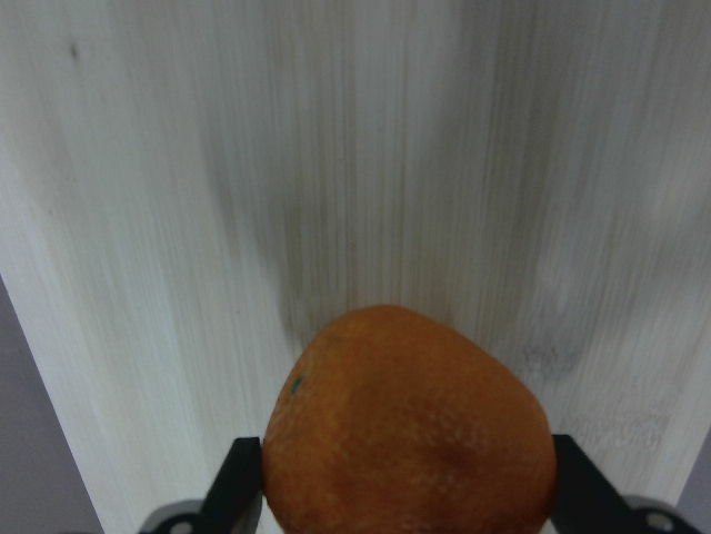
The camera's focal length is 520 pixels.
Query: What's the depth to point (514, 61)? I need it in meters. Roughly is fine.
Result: 0.13 m
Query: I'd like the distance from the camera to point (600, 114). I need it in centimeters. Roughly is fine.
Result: 13 cm
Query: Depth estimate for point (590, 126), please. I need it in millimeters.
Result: 135 mm
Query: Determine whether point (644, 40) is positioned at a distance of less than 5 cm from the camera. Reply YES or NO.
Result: NO
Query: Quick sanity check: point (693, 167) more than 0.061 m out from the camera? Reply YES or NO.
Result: YES
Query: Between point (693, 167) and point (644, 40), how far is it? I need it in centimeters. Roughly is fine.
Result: 4 cm
